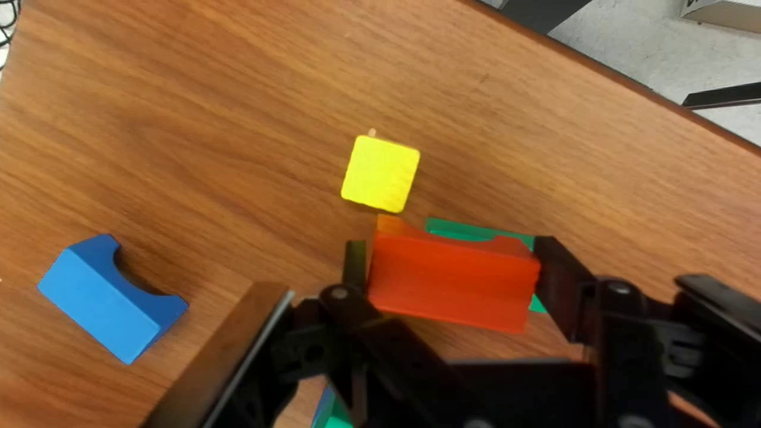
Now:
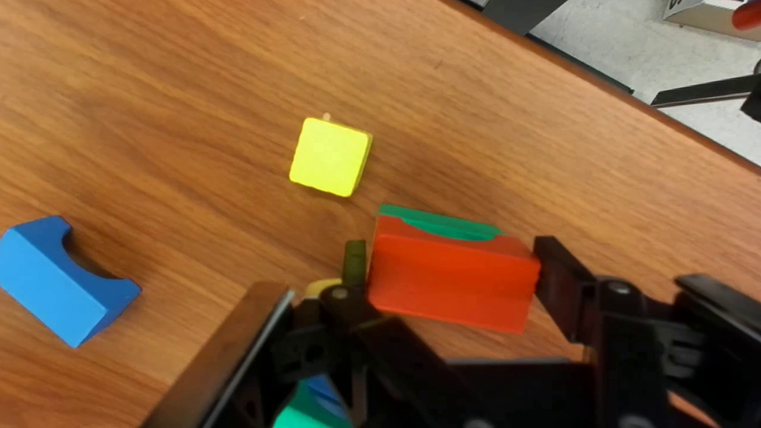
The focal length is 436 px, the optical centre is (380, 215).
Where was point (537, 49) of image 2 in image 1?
[581, 59]
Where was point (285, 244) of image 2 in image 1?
[331, 258]
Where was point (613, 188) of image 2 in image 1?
[662, 198]
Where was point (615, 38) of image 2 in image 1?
[632, 37]
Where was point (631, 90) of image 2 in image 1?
[649, 89]
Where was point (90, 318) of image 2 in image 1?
[143, 334]
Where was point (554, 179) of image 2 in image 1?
[602, 190]
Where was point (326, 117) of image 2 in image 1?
[371, 133]
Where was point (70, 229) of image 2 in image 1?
[119, 247]
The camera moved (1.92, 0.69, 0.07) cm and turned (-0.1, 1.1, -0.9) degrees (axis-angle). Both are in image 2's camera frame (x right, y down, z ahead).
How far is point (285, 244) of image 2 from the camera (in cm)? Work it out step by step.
Match in image 1: (331, 258)
Lens distortion: small
Corrected for the turn = (331, 258) rotated by (0.1, -1.1, 0.9) degrees = (322, 256)
Disparity in x = 322 - 285 = 37 px
Pixels from centre = 322 - 380 = -58 px
Depth = (focal length · move right - pixels from centre · move ahead) / disparity = (436 · 1.92 - (-58) · 0.07) / 37 = (837.12 - (-4.06)) / 37 = 841.18 / 37 = 22.7 cm
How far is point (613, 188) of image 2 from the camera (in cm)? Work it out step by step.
Match in image 1: (662, 198)
Lens distortion: small
Corrected for the turn = (662, 198) rotated by (0.1, -1.1, 0.9) degrees = (651, 202)
Disparity in x = 651 - 613 = 38 px
Pixels from centre = 651 - 380 = 271 px
Depth = (focal length · move right - pixels from centre · move ahead) / disparity = (436 · 1.92 - 271 · 0.07) / 38 = (837.12 - 18.97) / 38 = 818.15 / 38 = 21.5 cm
